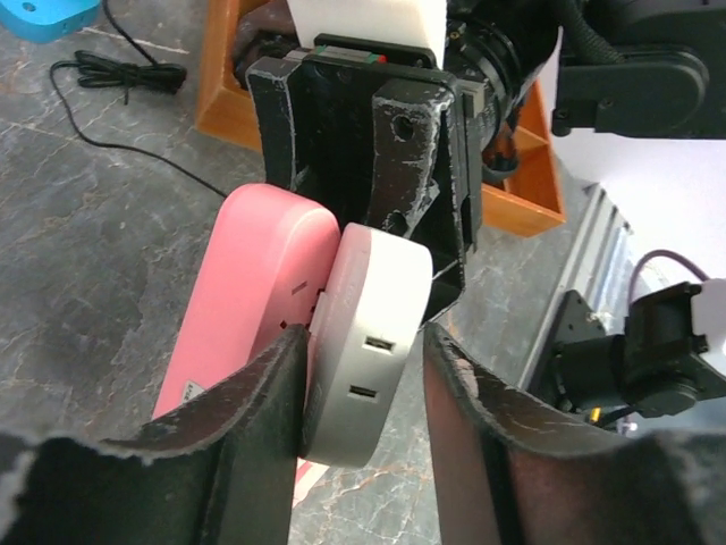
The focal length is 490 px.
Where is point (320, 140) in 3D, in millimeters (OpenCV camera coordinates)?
(-16, -50, 188)

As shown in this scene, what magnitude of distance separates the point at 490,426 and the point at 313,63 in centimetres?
13.7

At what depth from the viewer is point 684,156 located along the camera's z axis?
0.578 m

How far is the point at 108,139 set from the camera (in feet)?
0.938

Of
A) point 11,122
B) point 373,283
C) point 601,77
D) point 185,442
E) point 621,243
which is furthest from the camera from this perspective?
point 621,243

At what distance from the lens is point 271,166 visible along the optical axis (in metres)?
0.189

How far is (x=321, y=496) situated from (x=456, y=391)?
239mm

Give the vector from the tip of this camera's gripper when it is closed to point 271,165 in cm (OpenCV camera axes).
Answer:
(-3.5, -6.0, 4.0)

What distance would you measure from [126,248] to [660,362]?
0.367 meters

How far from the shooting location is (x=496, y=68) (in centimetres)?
20.5

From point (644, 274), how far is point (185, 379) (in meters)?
0.667

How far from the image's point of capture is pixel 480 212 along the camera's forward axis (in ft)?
0.679

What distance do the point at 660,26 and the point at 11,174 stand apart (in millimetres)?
304

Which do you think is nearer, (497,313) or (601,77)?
(601,77)

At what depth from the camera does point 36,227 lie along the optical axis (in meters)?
0.251

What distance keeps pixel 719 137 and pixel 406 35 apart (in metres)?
0.146

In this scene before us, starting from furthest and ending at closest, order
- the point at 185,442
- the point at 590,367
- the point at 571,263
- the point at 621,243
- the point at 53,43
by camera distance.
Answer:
the point at 621,243 > the point at 571,263 > the point at 590,367 > the point at 53,43 > the point at 185,442

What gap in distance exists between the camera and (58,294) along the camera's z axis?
0.814 feet

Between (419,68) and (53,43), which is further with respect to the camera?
(53,43)

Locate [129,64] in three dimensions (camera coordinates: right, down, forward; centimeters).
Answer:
(-13.6, -12.2, 28.7)

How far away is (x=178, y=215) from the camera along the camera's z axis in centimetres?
29.7

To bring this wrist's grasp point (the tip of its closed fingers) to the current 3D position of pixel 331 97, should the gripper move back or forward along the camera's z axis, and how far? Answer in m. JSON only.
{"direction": "forward", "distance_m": 0.024}

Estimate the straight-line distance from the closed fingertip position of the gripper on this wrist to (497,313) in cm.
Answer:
32.4

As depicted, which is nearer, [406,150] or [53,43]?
[406,150]

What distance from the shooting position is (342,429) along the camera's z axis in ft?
0.423

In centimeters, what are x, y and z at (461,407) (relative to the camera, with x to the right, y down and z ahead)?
(1.7, 2.3, 8.5)

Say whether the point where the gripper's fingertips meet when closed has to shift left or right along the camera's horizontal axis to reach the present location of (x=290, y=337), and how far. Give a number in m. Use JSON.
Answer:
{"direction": "left", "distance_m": 0.019}
